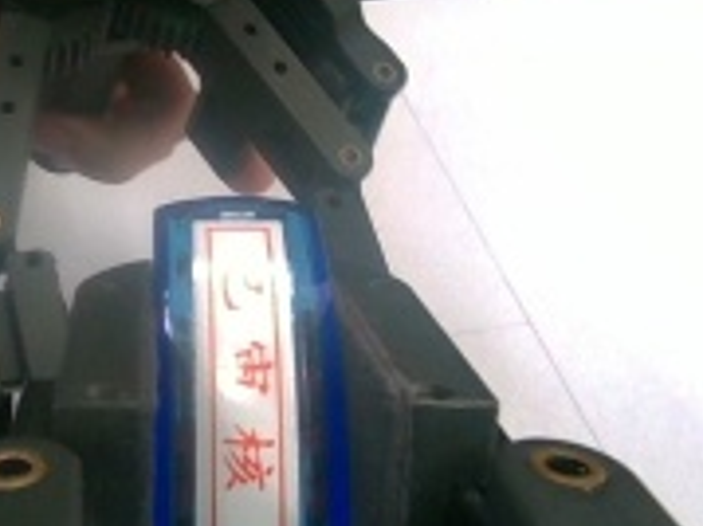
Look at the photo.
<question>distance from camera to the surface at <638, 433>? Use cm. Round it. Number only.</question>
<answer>32</answer>
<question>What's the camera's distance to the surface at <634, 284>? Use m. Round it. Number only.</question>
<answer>0.37</answer>
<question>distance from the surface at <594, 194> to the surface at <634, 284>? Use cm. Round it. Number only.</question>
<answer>5</answer>
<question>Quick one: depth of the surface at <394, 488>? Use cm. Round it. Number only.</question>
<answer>7</answer>
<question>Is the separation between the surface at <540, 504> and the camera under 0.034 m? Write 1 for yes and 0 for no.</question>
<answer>0</answer>
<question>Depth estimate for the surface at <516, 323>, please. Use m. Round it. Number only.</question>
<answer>0.35</answer>
